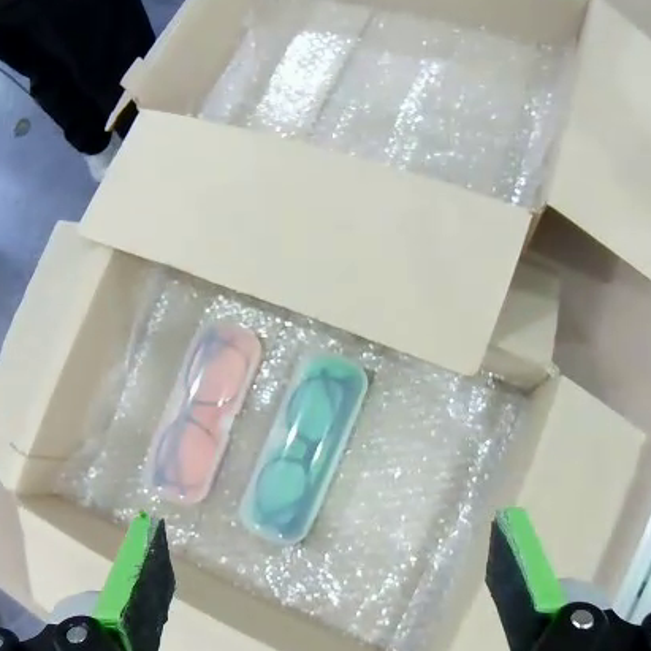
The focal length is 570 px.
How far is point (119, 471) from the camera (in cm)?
51.2
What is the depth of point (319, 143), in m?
0.51
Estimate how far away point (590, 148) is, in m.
0.37
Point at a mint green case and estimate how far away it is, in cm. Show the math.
Position in the image: (306, 445)
Edges: (266, 539), (341, 355)
Apparent size = √((341 − 266)² + (539 − 355)²) = 199 px
Real size ≈ 16.5 cm
Distance from the camera = focal length × real size / apparent size = 570 × 16.5 / 199 = 47.3 cm
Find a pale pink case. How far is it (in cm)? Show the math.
Position in the image: (206, 412)
Edges: (169, 498), (235, 323)
Apparent size = √((235 − 169)² + (498 − 323)²) = 187 px
Real size ≈ 16.9 cm
Distance from the camera = focal length × real size / apparent size = 570 × 16.9 / 187 = 51.5 cm
